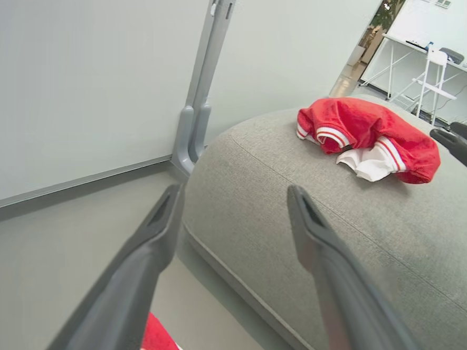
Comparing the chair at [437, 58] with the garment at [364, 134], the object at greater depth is the chair.
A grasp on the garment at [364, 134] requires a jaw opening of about 0.117 m.
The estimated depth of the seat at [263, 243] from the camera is 0.413 m.
